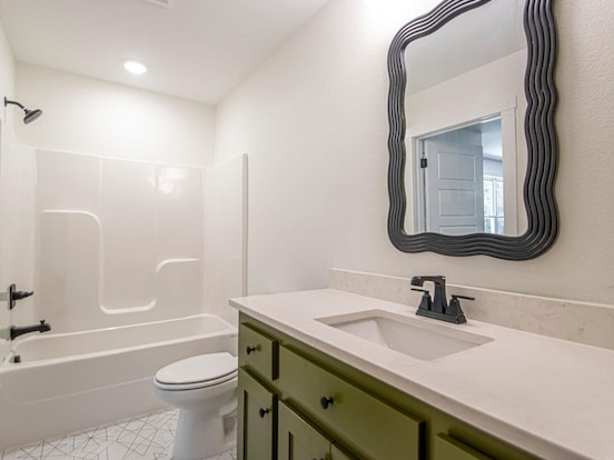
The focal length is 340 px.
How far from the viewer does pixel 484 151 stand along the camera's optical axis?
1147mm

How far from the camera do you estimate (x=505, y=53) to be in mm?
1094

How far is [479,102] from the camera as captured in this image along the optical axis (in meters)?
1.17

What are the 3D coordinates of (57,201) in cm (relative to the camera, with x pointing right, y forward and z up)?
(-193, 264, 22)

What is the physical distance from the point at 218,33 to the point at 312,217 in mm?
1304

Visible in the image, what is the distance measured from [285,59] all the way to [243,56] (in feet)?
1.25

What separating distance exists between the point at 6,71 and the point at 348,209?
2.39 metres

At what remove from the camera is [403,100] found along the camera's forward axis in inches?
56.2

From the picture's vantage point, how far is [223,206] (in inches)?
118

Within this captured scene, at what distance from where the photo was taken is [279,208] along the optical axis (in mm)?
2268

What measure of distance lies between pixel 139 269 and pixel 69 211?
70cm

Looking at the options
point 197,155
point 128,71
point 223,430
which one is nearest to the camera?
point 223,430

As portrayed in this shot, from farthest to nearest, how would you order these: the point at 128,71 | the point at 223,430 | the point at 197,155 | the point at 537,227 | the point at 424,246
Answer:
the point at 197,155, the point at 128,71, the point at 223,430, the point at 424,246, the point at 537,227

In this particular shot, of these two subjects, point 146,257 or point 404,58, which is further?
point 146,257

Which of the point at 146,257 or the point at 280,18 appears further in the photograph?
the point at 146,257

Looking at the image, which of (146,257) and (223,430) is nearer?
(223,430)

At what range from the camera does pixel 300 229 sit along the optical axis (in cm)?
206

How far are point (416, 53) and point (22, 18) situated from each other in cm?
227

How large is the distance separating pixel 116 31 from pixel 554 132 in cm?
242

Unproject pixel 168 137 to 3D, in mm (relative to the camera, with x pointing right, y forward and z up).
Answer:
(-1295, 3203, 869)

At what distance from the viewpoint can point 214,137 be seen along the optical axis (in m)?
3.42

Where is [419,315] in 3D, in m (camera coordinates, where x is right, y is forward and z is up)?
(0.38, 1.18, -0.29)

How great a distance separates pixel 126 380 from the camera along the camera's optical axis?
2.21m
